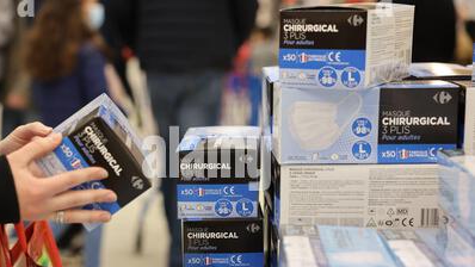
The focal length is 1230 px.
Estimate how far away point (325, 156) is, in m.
1.31
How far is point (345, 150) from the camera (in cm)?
131.1
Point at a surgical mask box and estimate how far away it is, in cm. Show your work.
Location: (365, 124)
Opposite edges: (275, 131), (456, 117)
Size in the image = √((456 − 275)² + (131 − 117)²) = 182 px
Real size ≈ 19.3 cm
Depth = focal length × real size / size in the image = 1230 × 19.3 / 182 = 130.4 cm
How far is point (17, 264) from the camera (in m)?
1.35
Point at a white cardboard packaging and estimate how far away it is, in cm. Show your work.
Location: (357, 196)
Opposite edges: (275, 194), (438, 197)
Size in the image = √((438 − 275)² + (197 − 194)²) = 163 px
Real size ≈ 17.5 cm
Depth = focal length × real size / size in the image = 1230 × 17.5 / 163 = 132.1 cm
